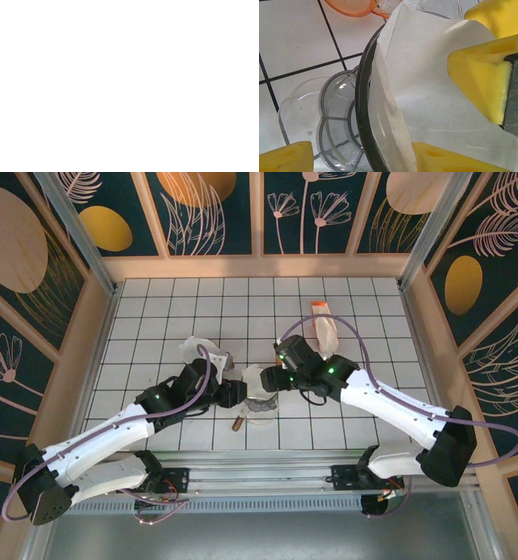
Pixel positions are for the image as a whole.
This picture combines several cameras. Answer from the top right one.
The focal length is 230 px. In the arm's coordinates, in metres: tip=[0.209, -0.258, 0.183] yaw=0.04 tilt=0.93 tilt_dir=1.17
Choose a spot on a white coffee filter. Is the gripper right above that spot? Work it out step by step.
White coffee filter: pixel (432, 75)
Spot straight below the gripper: (278, 151)
Error right in the picture ≈ 0.055 m
Error up in the picture ≈ 0.045 m
Picture right, in the arm's axes = (cos(yaw), sin(yaw)) = (cos(0.04), sin(0.04)) = (0.999, 0.040)
Picture up, in the arm's axes = (-sin(yaw), cos(yaw)) = (-0.040, 0.999)
Move = error right × picture right + error up × picture up = 0.055 × (0.999, 0.040) + 0.045 × (-0.040, 0.999) = (0.053, 0.047) m
New position = tip + move = (0.209, -0.258) + (0.053, 0.047) = (0.262, -0.211) m
Length of the move = √(0.053² + 0.047²) = 0.071 m
Lined up (within 0.02 m)? 0.071 ≥ 0.02, so no
